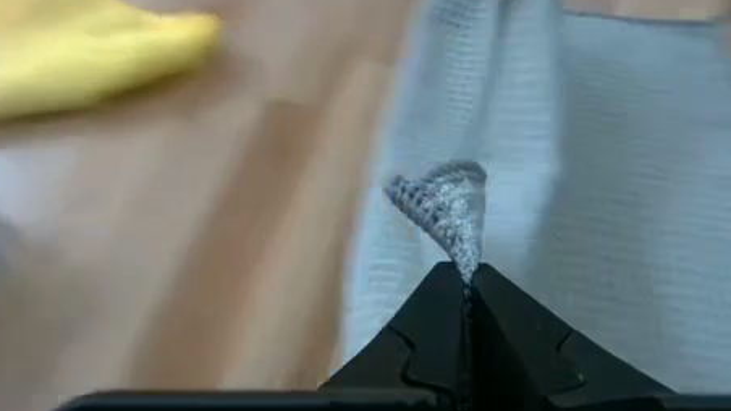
Which is further into the scene, the spot at pixel column 262, row 38 or the spot at pixel column 290, row 233?
the spot at pixel column 262, row 38
how far away is the spot at pixel column 38, row 206 from the camera in this shot
[inches] Roughly is fine.
about 11 in
Is the spot at pixel column 726, row 5 further away from the camera than the spot at pixel column 680, row 350?
yes
Estimate the camera's range to the spot at pixel column 345, row 10. [inches] Roughly is fine.
about 15 in
